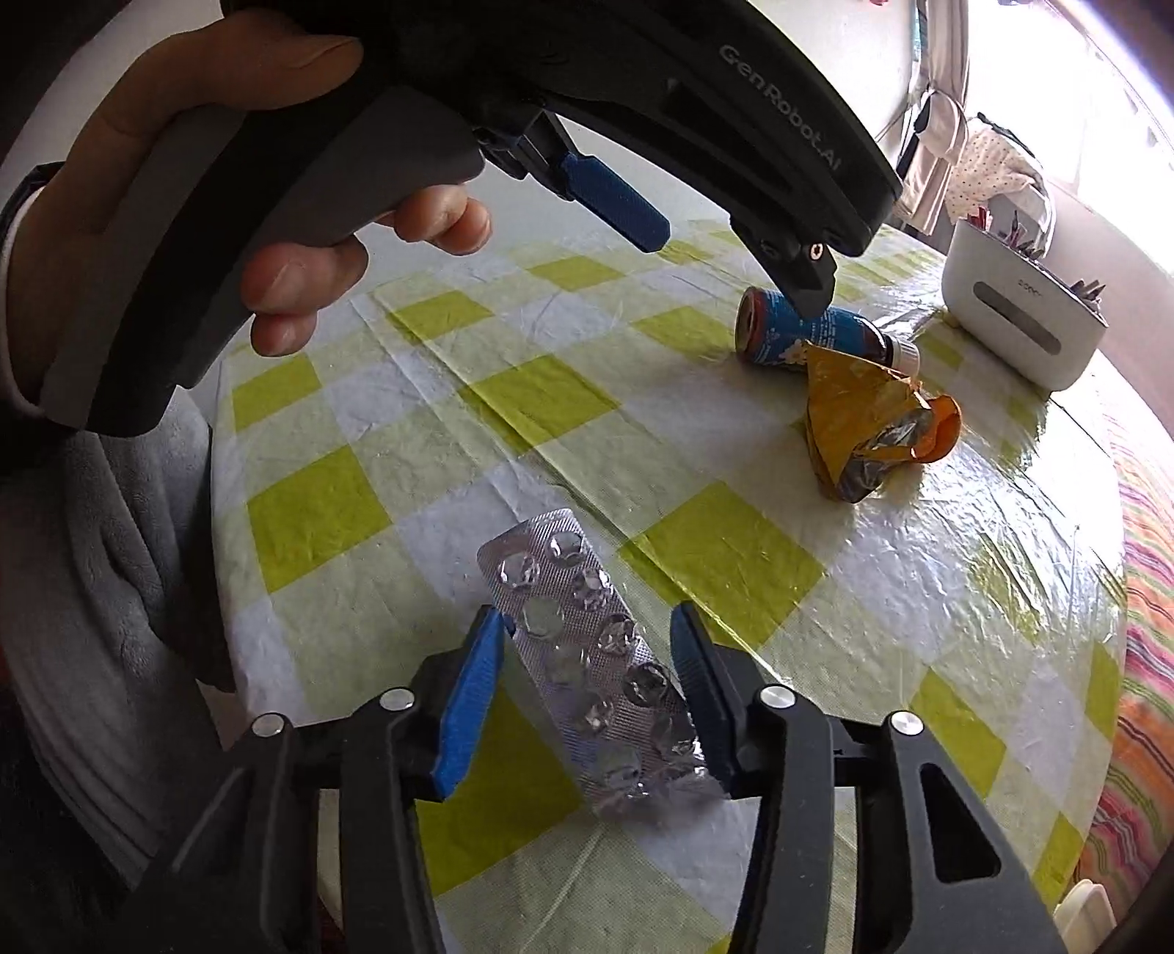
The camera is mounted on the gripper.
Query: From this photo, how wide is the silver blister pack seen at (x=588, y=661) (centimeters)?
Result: 2.9
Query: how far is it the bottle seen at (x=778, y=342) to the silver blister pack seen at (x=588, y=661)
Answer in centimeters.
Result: 18.4
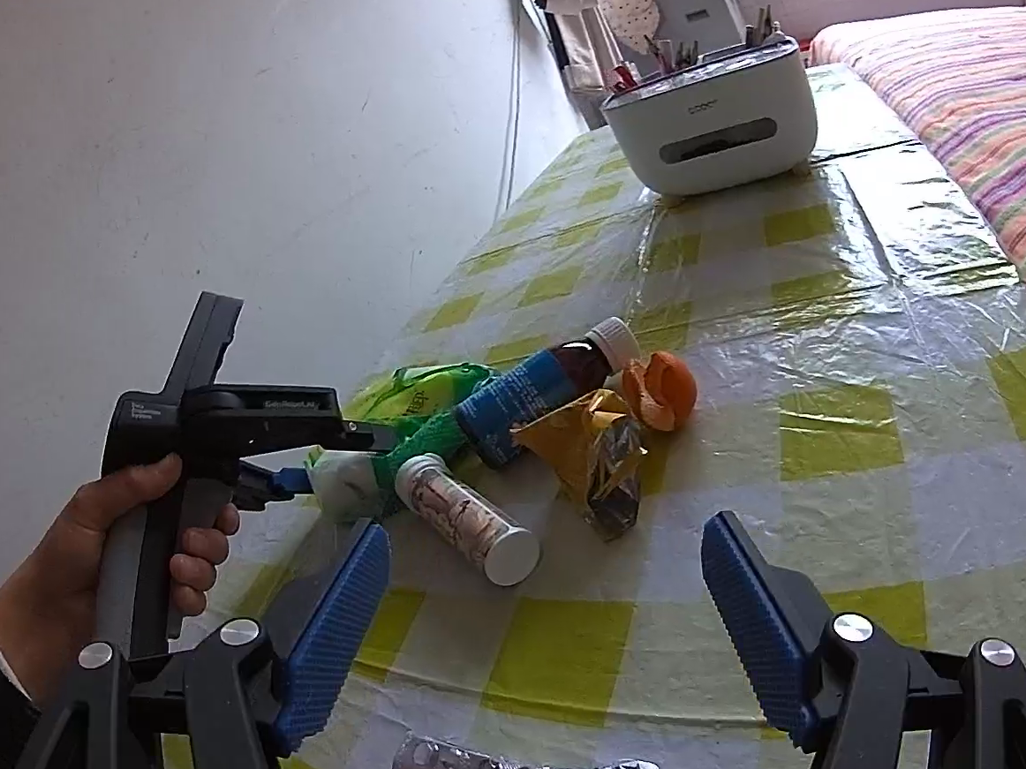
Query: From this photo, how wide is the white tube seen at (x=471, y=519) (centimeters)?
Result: 2.8
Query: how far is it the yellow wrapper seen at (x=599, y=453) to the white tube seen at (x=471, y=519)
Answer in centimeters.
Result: 7.1
